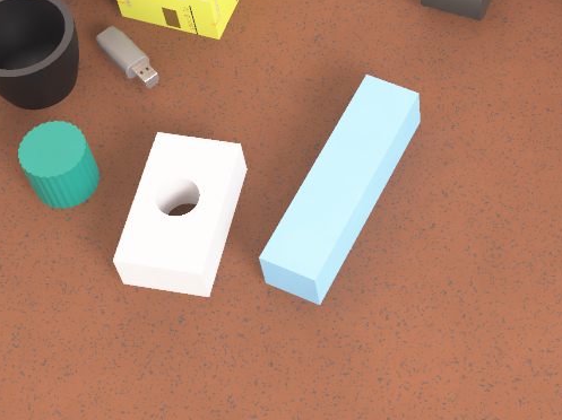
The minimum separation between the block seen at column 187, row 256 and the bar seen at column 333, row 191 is 0.9 in.
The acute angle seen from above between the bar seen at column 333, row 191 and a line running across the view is 62 deg.
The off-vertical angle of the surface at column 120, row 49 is 88 deg.
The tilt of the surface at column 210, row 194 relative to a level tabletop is 0 deg.
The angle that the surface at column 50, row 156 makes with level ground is 0 deg.
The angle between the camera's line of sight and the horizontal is 59 deg.
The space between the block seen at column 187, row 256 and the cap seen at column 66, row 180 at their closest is 1.1 in.
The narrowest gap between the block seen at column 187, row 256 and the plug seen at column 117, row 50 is 1.6 in.
